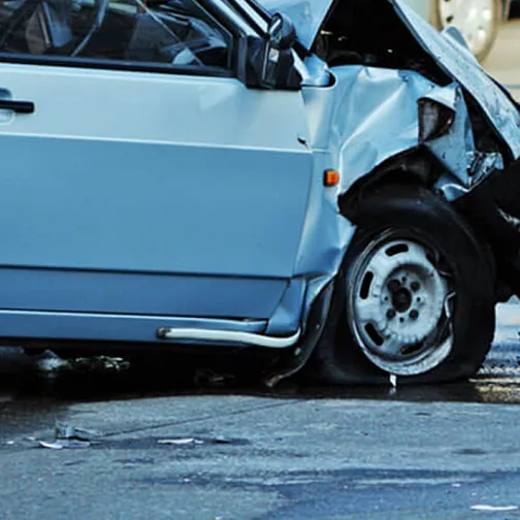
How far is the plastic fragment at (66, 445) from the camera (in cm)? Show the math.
Opposite edges: (36, 444), (90, 444)
True span ≈ 13.9 cm
Apparent span = 90 - 36 = 54 px
Focal length ≈ 4510 px
Distance from the camera = focal length * true span / apparent span = 4510 * 13.9 / 54 = 1160.9 cm
